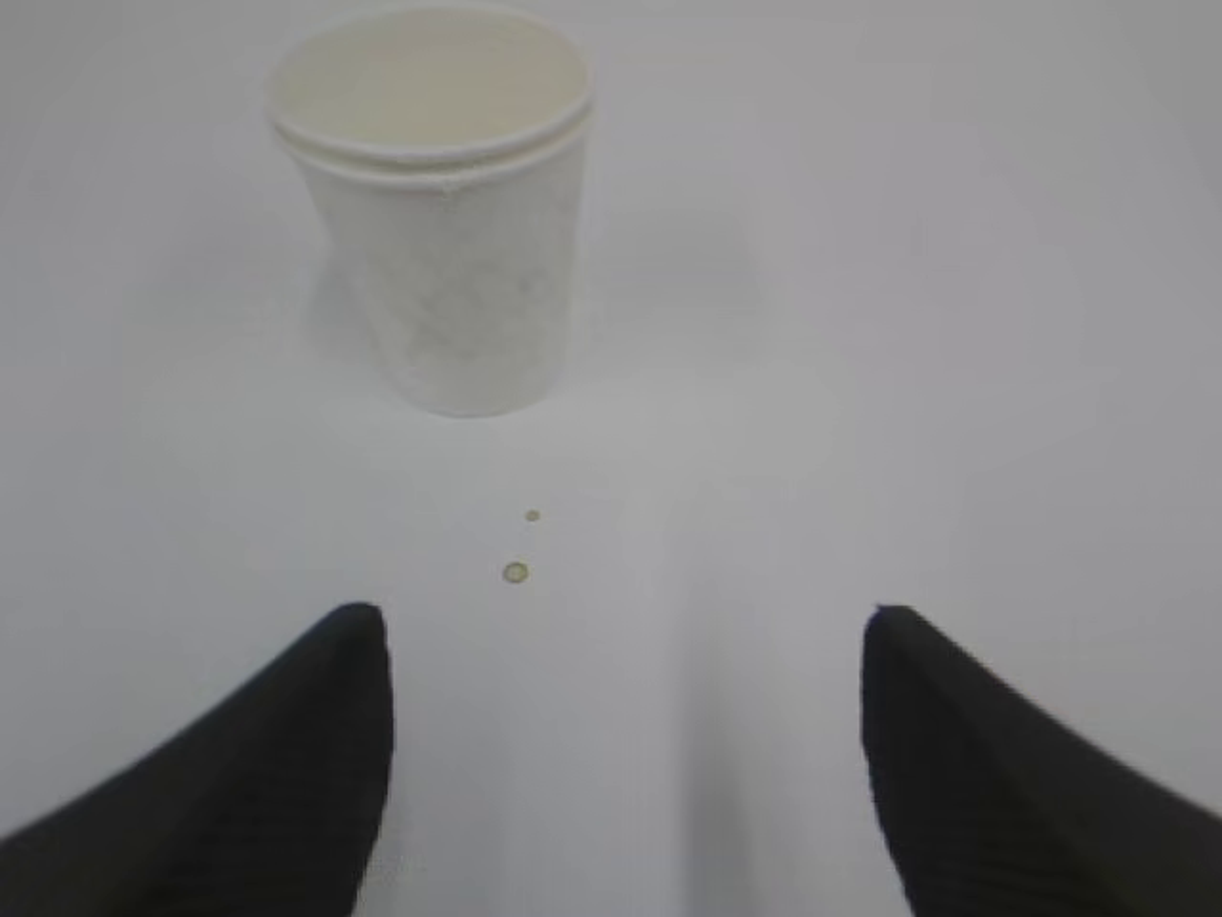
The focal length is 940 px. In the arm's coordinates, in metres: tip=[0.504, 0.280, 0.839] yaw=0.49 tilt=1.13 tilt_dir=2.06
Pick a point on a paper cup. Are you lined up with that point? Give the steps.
Paper cup: pixel (443, 213)
Going straight down, the gripper lands at: (617, 896)
Error right in the picture ≈ -0.041 m
Error up in the picture ≈ 0.117 m
Picture right, in the arm's axes = (cos(yaw), sin(yaw)) = (cos(0.49), sin(0.49)) = (0.882, 0.471)
Picture up, in the arm's axes = (-sin(yaw), cos(yaw)) = (-0.471, 0.882)
Move = error right · picture right + error up · picture up = -0.041 · (0.882, 0.471) + 0.117 · (-0.471, 0.882) = (-0.091, 0.084) m
Target = tip + move = (0.504, 0.280) + (-0.091, 0.084) = (0.413, 0.364) m
Distance to move = √((-0.091)² + 0.084²) = 0.124 m
Lined up (within 0.02 m)? 0.124 ≥ 0.02, so no
